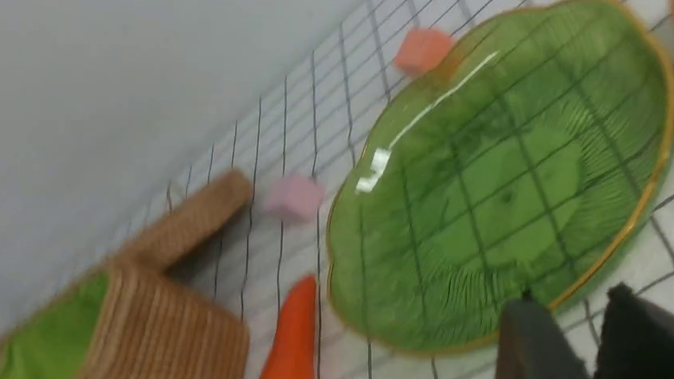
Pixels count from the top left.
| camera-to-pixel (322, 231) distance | 24 in. |
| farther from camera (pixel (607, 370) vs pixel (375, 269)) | Pixel (375, 269). |
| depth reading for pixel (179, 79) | 34 in. |
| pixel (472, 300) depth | 17 in. |
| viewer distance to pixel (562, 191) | 17 in. |
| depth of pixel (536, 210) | 17 in. |
